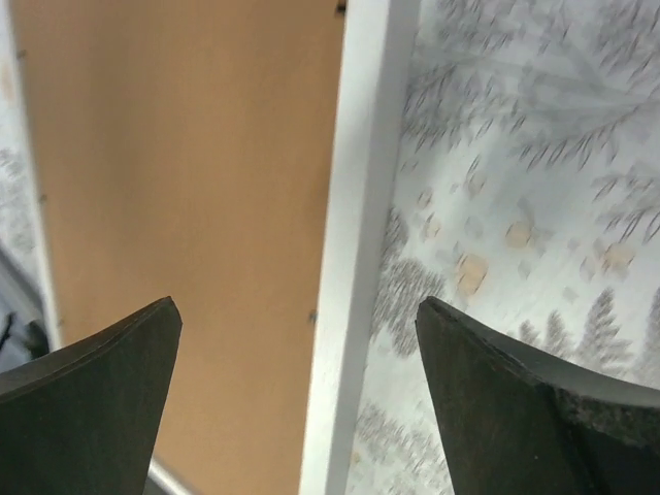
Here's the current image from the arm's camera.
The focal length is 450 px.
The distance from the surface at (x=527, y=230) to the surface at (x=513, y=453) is one hundred fourteen millimetres.
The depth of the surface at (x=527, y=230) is one hundred eighty millimetres.
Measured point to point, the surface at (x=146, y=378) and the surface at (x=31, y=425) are fifty-one millimetres apart.
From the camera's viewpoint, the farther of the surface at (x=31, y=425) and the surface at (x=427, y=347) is the surface at (x=427, y=347).
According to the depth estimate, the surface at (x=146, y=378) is one hundred sixteen millimetres from the camera.
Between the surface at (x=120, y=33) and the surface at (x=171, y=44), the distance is fifty-two millimetres.
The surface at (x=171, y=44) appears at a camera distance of two hundred forty millimetres.
